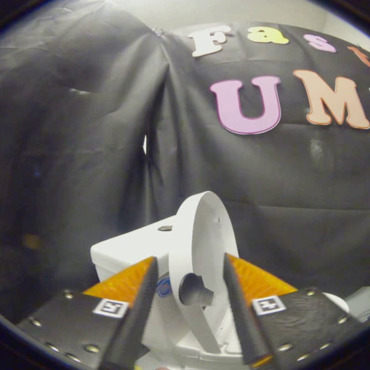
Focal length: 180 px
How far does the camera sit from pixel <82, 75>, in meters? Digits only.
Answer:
0.434
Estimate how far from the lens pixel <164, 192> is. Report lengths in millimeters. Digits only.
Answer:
675
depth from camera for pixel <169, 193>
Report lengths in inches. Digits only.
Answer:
27.0
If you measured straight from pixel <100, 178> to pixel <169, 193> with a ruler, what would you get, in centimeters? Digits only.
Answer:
28.0
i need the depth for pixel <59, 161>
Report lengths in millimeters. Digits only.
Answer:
405
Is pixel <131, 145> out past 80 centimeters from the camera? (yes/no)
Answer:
no
